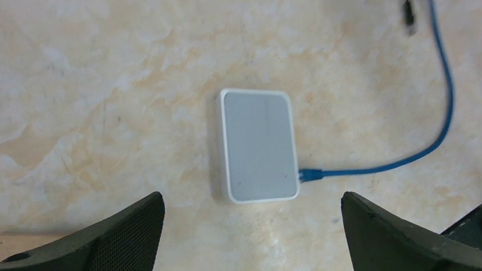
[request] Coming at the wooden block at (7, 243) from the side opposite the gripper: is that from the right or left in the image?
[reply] left
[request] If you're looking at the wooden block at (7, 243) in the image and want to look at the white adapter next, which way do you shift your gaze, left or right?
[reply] right
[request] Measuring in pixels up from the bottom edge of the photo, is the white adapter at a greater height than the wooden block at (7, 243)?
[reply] yes
